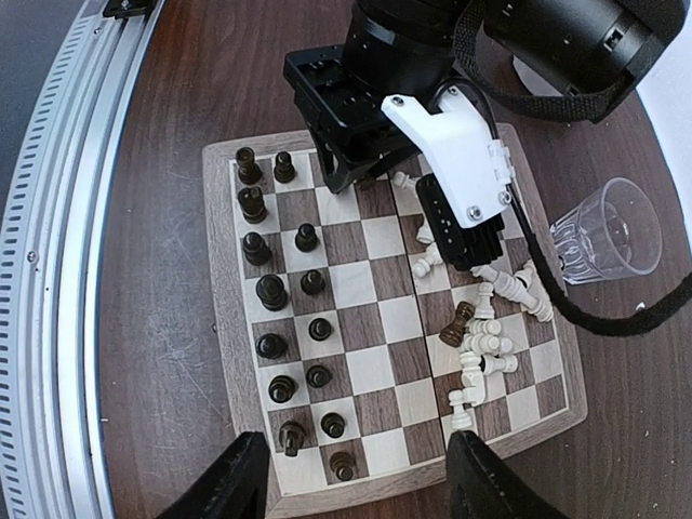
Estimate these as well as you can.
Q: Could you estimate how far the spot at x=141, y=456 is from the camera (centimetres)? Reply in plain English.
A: The distance between the lens and the spot at x=141, y=456 is 22.3cm.
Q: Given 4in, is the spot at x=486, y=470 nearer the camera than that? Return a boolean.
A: True
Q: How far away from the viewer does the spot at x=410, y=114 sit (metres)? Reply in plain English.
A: Looking through the camera, the spot at x=410, y=114 is about 0.165m away.
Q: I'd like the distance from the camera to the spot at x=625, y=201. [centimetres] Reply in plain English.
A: The camera sees the spot at x=625, y=201 at a depth of 26.6cm.
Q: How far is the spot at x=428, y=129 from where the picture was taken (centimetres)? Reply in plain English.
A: The spot at x=428, y=129 is at a depth of 16.3cm.
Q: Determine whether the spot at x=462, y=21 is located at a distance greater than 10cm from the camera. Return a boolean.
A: True
